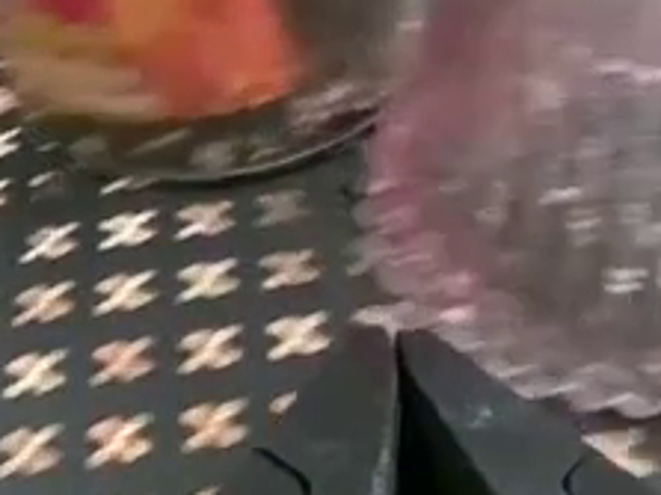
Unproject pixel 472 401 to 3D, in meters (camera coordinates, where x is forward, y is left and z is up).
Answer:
(0.085, -0.012, -0.013)

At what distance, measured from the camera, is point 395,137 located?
131 mm

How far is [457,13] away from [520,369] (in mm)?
42

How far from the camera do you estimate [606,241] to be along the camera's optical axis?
0.357ft

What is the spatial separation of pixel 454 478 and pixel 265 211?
6.7cm

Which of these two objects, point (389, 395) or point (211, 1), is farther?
point (211, 1)

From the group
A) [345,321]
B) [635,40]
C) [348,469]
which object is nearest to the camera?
[348,469]

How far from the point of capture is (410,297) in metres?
0.123

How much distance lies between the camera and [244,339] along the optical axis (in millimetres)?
122

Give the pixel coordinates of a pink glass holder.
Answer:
[653,111]

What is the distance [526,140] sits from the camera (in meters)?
0.108

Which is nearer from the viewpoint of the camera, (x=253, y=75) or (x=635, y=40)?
(x=635, y=40)

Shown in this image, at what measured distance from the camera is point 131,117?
0.132 m

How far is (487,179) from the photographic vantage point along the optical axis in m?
0.113

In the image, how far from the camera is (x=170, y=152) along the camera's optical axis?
136mm

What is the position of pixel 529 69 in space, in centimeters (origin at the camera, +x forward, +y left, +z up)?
(10.5, -2.2, 1.9)

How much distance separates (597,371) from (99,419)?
5.9 cm

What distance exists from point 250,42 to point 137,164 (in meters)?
0.028
